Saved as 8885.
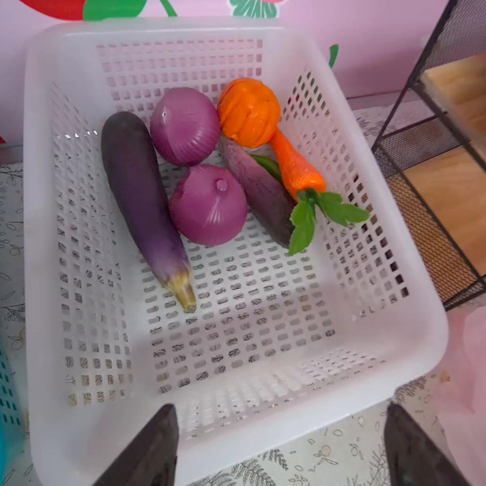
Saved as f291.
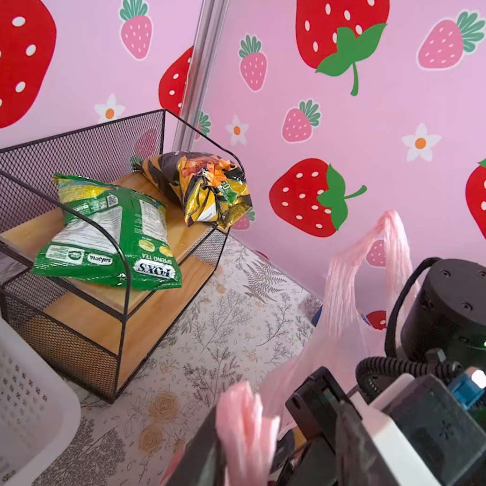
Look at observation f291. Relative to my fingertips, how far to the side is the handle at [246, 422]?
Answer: Left 1.1 centimeters.
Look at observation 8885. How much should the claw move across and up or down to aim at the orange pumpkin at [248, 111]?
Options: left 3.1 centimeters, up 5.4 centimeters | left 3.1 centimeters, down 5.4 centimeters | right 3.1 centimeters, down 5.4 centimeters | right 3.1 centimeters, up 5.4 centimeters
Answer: left 3.1 centimeters, up 5.4 centimeters
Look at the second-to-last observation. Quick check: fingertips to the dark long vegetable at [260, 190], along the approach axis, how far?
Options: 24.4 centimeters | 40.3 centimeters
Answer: 24.4 centimeters
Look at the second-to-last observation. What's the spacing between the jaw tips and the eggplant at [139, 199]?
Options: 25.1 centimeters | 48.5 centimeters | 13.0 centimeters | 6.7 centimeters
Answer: 25.1 centimeters
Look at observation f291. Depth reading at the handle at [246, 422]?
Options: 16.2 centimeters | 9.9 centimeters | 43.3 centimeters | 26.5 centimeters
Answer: 9.9 centimeters
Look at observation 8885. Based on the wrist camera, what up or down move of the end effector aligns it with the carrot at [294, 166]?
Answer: Up 0.9 centimeters.
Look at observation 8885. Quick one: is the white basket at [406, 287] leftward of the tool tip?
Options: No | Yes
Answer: No
